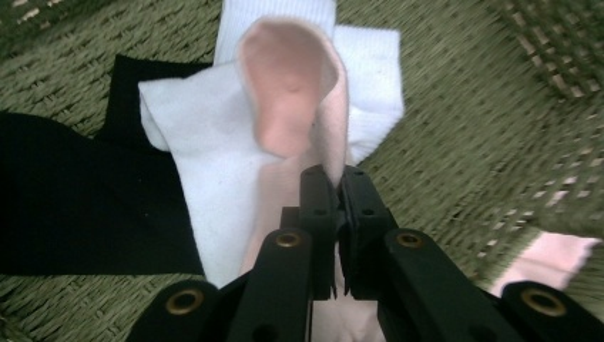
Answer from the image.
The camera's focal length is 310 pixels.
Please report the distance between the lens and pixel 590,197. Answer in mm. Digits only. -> 143
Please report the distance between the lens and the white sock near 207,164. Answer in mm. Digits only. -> 161
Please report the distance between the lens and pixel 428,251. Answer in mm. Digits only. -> 68
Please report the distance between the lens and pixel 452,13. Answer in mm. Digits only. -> 234
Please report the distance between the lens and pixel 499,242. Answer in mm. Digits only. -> 162
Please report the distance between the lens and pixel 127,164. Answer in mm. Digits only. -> 156
